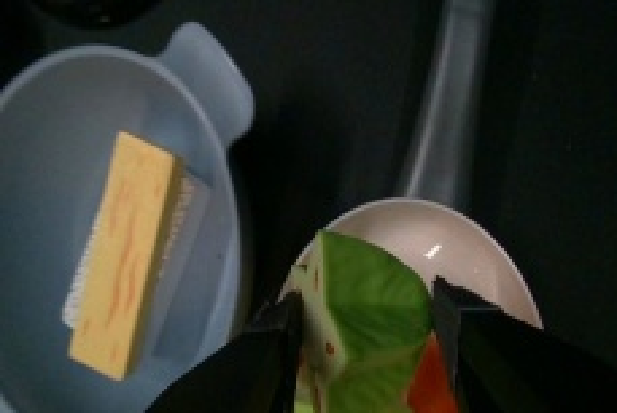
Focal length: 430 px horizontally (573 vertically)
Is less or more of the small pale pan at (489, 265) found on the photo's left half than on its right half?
Less
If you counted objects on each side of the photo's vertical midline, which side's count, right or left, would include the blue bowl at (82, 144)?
Left
